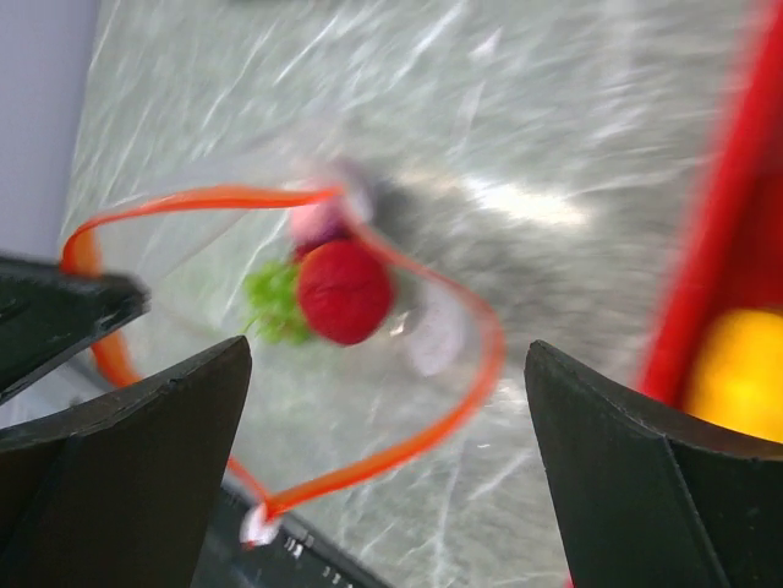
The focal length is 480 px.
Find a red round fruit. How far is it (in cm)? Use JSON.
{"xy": [344, 288], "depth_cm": 29.7}
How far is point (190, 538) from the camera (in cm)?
11.0
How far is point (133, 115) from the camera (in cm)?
54.0
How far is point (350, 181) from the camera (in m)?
0.399
